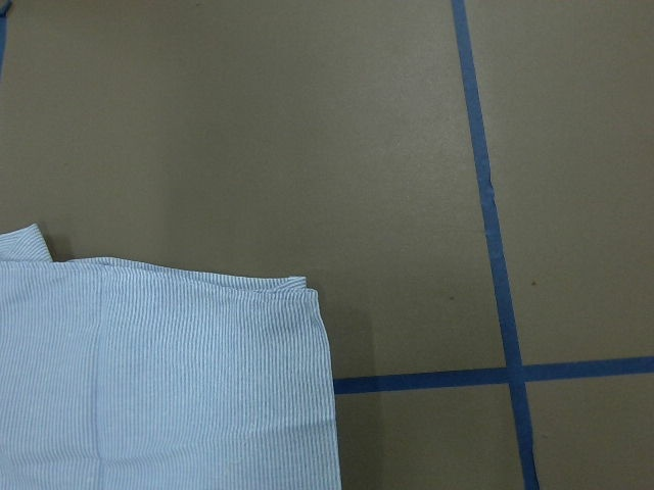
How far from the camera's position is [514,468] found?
28.7 cm

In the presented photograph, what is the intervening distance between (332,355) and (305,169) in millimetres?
136

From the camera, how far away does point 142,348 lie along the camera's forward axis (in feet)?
1.086

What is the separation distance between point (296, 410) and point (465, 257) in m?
0.152

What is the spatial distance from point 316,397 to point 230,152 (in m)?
0.192

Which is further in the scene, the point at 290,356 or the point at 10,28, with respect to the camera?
the point at 10,28

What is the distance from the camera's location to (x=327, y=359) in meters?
0.305

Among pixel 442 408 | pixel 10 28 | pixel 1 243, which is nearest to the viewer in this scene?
pixel 442 408

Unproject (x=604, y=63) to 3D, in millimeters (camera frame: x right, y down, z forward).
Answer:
(202, -131, 344)

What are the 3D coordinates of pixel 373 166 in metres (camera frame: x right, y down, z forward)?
(0.033, -0.056, 0.346)

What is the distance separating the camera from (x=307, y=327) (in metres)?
0.312

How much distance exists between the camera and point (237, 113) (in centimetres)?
37.1

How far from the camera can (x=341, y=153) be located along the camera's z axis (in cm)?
35.2

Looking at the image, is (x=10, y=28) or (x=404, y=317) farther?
(x=10, y=28)

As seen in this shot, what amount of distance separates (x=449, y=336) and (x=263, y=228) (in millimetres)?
150

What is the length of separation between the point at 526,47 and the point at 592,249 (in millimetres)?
160

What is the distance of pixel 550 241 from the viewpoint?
0.318 m

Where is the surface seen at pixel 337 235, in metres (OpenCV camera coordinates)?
(0.007, -0.006, 0.336)

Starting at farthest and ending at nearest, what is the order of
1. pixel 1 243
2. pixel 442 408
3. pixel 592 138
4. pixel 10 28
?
pixel 10 28
pixel 1 243
pixel 592 138
pixel 442 408

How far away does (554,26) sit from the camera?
35.7 centimetres

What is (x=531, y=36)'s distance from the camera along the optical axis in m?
0.357

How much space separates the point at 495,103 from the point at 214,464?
0.319 meters

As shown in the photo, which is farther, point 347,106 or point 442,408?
point 347,106
